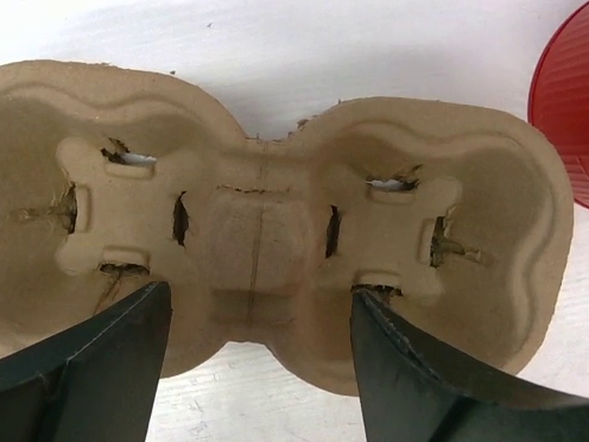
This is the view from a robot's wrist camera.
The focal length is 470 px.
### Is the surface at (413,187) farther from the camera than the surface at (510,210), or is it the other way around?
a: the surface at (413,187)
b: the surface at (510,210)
a

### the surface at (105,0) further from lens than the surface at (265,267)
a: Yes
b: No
a

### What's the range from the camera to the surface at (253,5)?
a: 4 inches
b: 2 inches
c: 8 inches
c

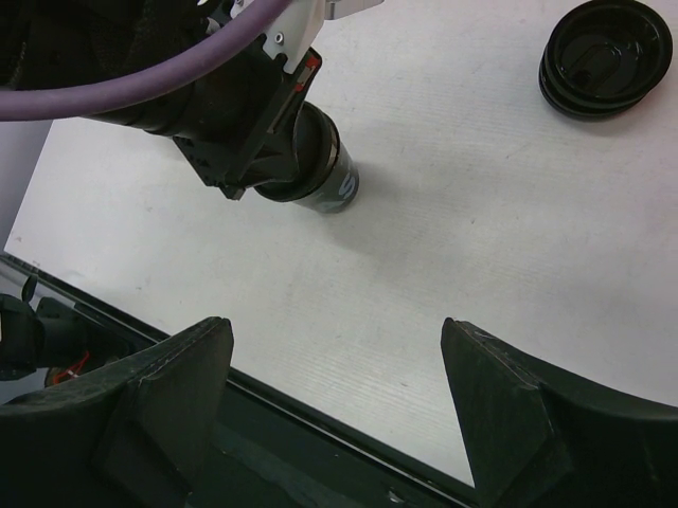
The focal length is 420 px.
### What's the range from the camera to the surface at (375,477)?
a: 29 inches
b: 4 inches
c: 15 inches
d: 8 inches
c

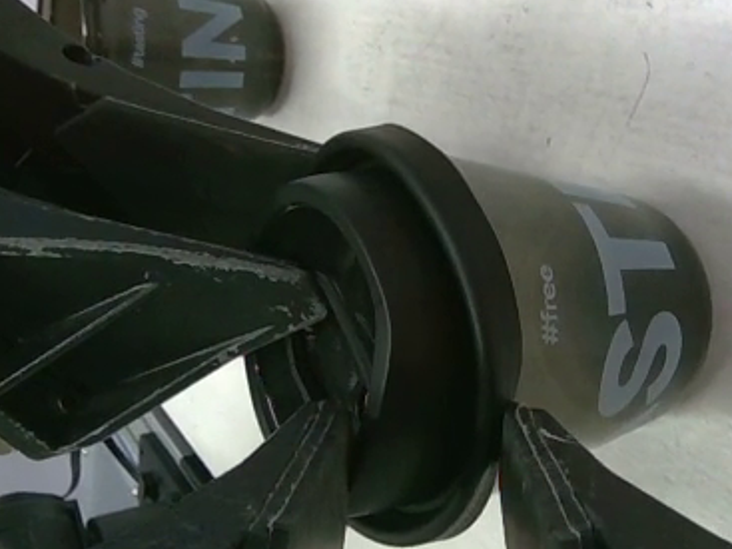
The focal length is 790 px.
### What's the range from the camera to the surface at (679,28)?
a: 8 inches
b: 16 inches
a

